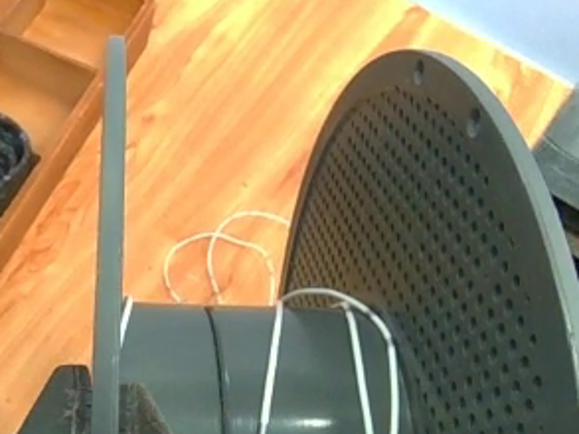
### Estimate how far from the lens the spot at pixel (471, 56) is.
Approximately 0.783 metres.

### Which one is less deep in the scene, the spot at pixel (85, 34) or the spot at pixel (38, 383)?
I'd say the spot at pixel (38, 383).

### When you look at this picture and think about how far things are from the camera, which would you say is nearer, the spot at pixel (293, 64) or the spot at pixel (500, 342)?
The spot at pixel (500, 342) is nearer the lens.

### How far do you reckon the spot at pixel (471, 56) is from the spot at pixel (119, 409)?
About 0.704 metres, straight-line.

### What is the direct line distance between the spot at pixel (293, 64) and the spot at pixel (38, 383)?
roughly 0.349 metres

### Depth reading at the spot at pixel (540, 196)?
Its depth is about 0.139 metres.

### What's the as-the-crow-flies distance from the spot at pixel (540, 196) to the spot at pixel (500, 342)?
Close to 0.023 metres.

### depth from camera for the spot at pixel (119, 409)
0.120 metres, roughly.

